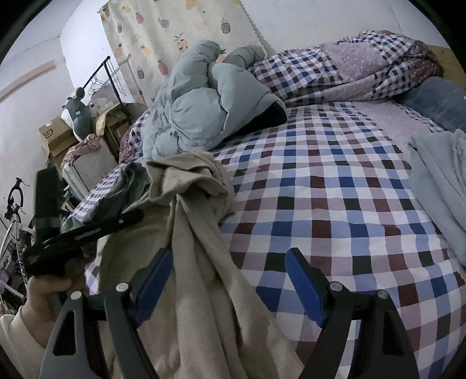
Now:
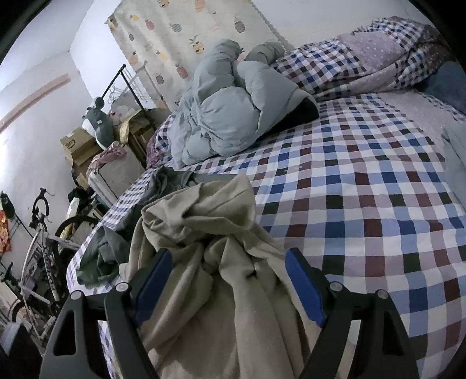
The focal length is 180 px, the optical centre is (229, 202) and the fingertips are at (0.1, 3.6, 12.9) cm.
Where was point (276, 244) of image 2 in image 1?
[223, 239]
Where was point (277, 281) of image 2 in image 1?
[217, 273]
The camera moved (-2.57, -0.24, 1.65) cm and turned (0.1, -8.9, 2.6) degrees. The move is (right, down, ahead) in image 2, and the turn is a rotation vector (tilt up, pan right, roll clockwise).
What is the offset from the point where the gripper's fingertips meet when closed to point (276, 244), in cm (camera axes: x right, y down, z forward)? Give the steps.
Same point in image 1: (223, 239)
Lens distortion: too large to triangulate
Estimated depth: about 17.6 cm
Right of the camera: about 4.8 cm
Down from the camera: about 4.3 cm
From the fingertips = (right, down, depth) - fingertips = (4.8, 4.3, 17.6) - (0.1, 3.6, 12.9) = (4.7, 0.7, 4.7) cm
If I closed now, would that point be between the fingertips? no
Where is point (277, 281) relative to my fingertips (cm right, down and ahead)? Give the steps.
Same point in image 1: (217, 273)
Lens distortion: too large to triangulate
Estimated depth: about 14.5 cm
Right of the camera: about 4.3 cm
Down from the camera: about 7.0 cm
From the fingertips = (right, down, depth) - fingertips = (4.3, 7.0, 14.5) - (0.1, 3.6, 12.9) = (4.2, 3.4, 1.6) cm
If I closed now, would that point be between the fingertips? no
